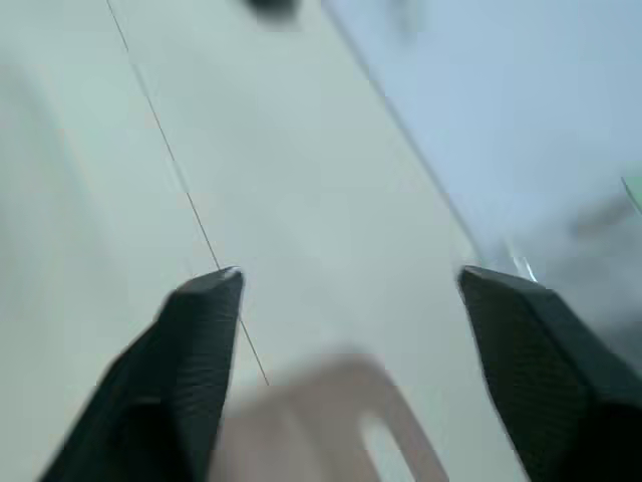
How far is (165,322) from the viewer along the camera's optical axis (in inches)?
2.80

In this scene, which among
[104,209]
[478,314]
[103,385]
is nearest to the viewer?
[103,385]

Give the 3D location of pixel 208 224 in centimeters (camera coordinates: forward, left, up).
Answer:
(32.8, 9.2, 1.3)

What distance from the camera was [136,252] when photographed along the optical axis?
27.9 centimetres

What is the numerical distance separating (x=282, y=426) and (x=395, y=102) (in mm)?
543

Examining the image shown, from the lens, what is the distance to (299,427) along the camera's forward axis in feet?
0.892

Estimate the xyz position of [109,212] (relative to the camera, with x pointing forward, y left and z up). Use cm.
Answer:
(28.3, 15.1, 2.0)

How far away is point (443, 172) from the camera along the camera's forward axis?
0.608 meters

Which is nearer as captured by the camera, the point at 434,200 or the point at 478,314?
the point at 478,314

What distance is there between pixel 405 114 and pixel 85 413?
2.122 feet

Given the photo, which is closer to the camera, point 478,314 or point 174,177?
point 478,314

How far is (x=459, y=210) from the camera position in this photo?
1.962 ft

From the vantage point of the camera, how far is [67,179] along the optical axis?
0.278 metres

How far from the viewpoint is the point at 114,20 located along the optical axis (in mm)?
396

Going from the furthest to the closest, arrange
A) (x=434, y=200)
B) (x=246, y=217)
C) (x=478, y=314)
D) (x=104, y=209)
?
(x=434, y=200) > (x=246, y=217) > (x=104, y=209) > (x=478, y=314)

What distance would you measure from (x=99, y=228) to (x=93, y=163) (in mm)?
59

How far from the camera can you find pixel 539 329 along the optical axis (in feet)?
0.217

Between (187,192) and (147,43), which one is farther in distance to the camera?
(147,43)

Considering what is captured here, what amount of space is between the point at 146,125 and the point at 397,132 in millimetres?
410

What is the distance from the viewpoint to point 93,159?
29.8 centimetres

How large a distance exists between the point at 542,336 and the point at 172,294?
0.225 ft

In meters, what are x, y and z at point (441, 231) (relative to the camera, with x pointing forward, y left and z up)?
(0.549, -0.172, 0.013)

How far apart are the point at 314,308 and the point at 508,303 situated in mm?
275
